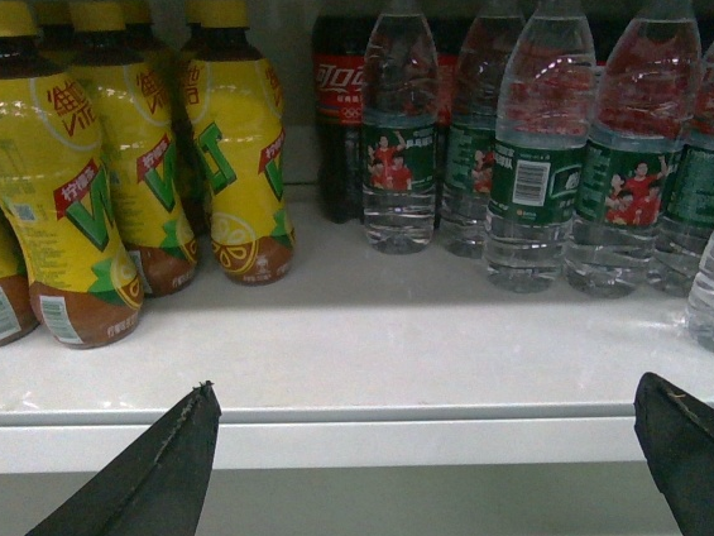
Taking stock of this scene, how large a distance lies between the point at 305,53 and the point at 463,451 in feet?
1.364

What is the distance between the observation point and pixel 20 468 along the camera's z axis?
0.959 ft

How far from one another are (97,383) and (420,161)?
11.36 inches

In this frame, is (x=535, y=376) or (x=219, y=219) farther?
(x=219, y=219)

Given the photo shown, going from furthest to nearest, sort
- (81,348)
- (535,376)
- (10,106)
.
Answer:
(81,348), (535,376), (10,106)

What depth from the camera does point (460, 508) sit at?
0.506m

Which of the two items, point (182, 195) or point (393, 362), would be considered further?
point (182, 195)

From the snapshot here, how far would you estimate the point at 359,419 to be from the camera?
292 millimetres

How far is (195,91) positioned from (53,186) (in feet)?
0.357

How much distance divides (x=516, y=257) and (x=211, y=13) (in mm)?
272

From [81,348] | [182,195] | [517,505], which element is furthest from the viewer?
[517,505]

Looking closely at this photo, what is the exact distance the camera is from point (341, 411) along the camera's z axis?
29.0 cm

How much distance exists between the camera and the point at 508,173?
1.192 ft

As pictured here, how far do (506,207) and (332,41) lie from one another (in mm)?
210

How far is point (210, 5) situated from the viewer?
33.9 cm

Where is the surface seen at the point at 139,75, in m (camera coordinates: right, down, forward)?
(-0.142, -0.126, 0.341)

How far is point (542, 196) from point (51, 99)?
0.308 metres

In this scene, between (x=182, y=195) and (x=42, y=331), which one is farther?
(x=182, y=195)

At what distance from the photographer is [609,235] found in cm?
36.6

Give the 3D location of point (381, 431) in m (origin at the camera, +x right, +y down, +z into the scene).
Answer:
(0.014, 0.094, 0.285)

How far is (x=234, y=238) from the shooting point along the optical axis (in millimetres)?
393

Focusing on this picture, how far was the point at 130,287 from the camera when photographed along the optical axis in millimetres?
351

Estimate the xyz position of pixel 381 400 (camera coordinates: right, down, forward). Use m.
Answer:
(0.014, 0.079, 0.296)
